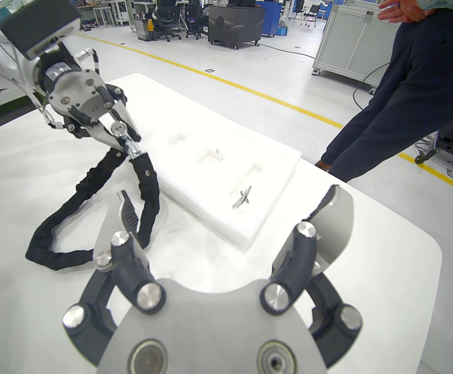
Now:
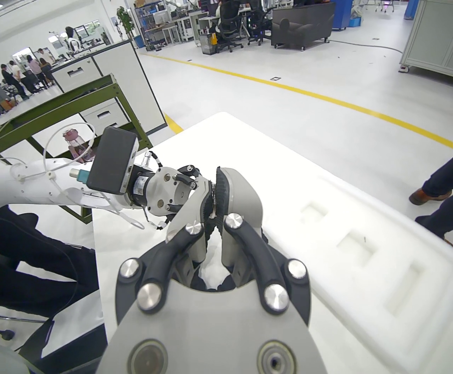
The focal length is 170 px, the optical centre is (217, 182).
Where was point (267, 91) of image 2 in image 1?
[201, 80]
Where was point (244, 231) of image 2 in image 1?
moved
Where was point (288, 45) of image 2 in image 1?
[224, 43]
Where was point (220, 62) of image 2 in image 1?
[156, 49]
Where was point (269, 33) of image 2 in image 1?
[206, 29]
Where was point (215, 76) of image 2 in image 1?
[149, 62]
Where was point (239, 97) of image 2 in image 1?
[173, 83]
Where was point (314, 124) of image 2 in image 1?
[241, 112]
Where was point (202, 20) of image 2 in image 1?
[138, 4]
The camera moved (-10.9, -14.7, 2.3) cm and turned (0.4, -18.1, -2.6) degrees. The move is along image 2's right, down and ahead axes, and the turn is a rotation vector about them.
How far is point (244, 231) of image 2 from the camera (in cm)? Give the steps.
Same point in image 1: it moved, so can't triangulate
Depth ≈ 8.2 cm
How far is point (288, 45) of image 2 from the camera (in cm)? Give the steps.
Same point in image 1: (224, 43)
Lens distortion: too large to triangulate
Depth ≈ 353.2 cm
